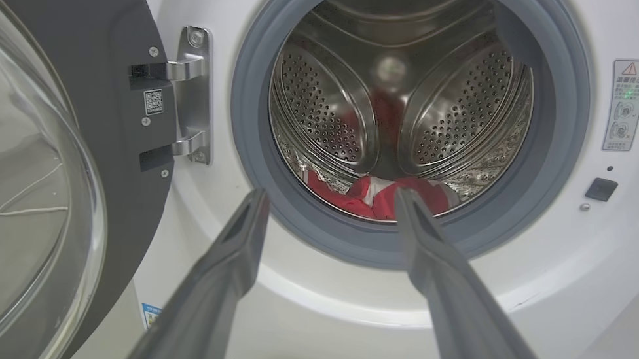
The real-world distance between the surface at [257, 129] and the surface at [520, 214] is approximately 290 millimeters.
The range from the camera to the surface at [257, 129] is 345 millimeters.
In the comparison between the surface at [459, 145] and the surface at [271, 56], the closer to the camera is the surface at [271, 56].
